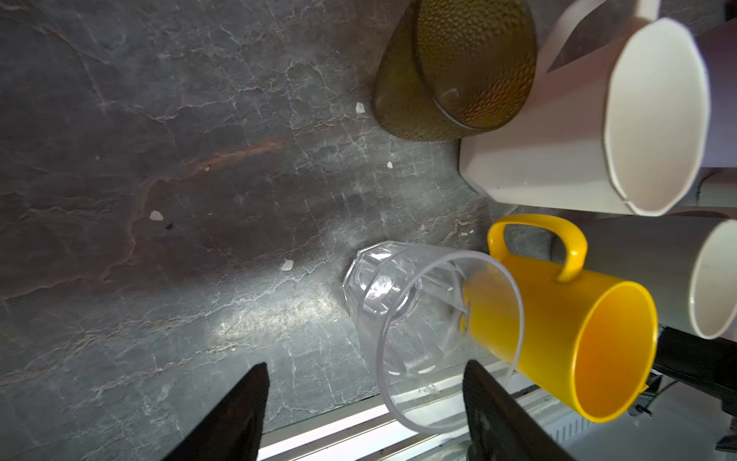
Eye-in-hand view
[request] Along the gripper's pointing direction, would the yellow mug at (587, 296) lie beyond a 3 cm advance? True or false?
[reply] True
[request] How much do the fingers need to go left or right to get in line with the yellow mug? A rough figure will do. Reply in plain English.
[reply] About 13 cm to the right.
